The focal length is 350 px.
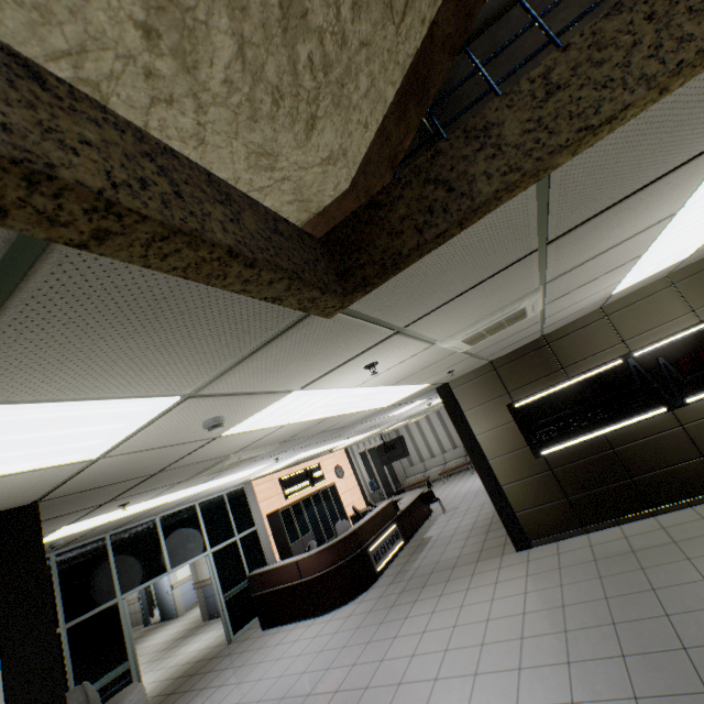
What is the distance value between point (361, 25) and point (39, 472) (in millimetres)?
2804

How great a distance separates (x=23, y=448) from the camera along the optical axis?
5.69ft

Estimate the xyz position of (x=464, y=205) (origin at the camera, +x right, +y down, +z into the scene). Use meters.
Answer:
(0.39, -0.51, 1.23)

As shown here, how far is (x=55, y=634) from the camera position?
251cm

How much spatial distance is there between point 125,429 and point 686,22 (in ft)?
9.39

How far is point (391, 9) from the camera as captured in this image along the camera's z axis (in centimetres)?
105

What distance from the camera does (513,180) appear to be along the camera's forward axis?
116cm

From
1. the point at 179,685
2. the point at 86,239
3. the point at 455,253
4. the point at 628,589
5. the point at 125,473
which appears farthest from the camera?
the point at 179,685

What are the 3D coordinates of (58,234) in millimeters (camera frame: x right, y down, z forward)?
(-562, -225, 675)

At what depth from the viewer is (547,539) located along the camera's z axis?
6219 mm

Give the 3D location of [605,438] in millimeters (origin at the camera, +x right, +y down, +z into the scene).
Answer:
(4274, 1456, 5934)

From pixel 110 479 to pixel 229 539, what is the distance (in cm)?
757

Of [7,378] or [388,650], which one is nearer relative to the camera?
[7,378]

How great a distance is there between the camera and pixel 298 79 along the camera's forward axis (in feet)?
3.11

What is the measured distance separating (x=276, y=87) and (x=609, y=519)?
7.50 m

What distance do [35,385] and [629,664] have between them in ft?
16.3

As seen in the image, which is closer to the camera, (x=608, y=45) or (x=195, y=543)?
(x=608, y=45)

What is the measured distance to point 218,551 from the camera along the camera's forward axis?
9.04m

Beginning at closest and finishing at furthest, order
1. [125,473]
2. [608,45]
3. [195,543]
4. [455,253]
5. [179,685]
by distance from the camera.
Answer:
1. [608,45]
2. [455,253]
3. [125,473]
4. [179,685]
5. [195,543]

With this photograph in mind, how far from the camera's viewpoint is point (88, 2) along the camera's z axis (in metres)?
0.63

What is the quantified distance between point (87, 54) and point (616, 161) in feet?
6.04

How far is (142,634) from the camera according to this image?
1314 cm

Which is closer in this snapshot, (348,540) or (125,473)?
(125,473)
